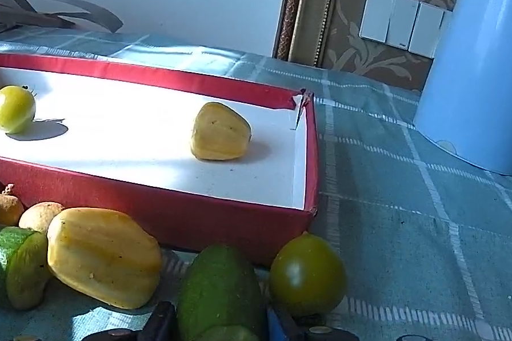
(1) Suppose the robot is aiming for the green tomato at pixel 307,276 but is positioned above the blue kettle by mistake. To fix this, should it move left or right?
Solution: left
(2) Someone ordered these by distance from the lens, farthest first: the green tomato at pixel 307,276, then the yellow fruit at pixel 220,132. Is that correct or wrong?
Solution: wrong
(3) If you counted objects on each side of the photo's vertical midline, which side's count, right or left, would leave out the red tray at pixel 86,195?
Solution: right
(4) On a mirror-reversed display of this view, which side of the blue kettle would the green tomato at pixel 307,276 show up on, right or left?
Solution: right
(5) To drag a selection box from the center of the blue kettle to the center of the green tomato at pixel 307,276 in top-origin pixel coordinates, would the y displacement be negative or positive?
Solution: positive
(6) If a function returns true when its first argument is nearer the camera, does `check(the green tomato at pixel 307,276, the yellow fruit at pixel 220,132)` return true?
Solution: yes
